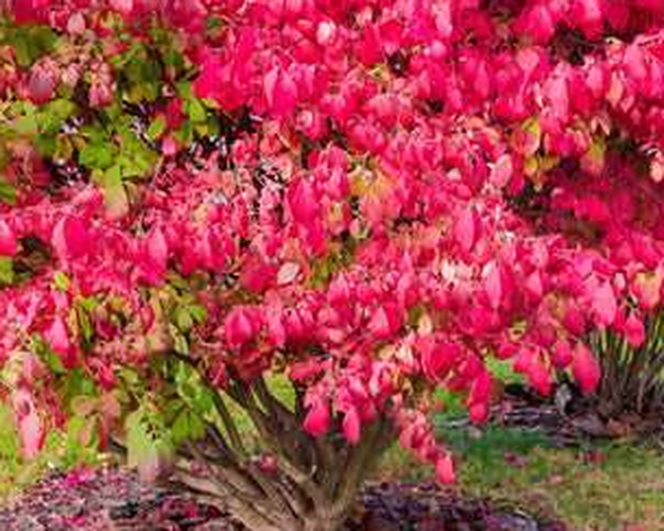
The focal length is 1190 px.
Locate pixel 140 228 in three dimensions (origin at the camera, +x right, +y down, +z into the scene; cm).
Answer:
(-47, -9, 293)

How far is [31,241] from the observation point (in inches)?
127

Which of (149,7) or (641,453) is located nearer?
(149,7)

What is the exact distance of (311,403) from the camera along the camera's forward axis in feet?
10.2

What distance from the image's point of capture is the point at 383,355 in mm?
3042

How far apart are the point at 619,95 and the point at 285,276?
89 cm

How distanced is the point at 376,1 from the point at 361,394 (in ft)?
3.29

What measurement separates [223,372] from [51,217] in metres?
0.87

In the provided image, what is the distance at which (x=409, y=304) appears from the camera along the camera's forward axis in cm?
295

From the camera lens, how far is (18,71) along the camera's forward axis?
2.79m

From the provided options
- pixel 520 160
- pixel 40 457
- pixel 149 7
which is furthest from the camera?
pixel 40 457

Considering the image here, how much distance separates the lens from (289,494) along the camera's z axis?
13.8 feet

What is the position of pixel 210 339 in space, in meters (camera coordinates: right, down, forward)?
(-0.35, 0.21, 3.43)

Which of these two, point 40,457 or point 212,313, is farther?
point 40,457

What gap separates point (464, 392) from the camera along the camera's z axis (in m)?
3.74

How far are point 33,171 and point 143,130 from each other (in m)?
0.44

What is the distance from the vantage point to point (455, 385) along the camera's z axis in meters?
3.21

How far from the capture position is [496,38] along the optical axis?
119 inches

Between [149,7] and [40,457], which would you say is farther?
[40,457]

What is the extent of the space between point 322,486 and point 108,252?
158cm

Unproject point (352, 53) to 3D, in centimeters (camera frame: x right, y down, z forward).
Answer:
(5, -51, 286)

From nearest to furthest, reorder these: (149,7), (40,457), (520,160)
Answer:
(149,7), (520,160), (40,457)

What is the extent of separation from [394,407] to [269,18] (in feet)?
4.55
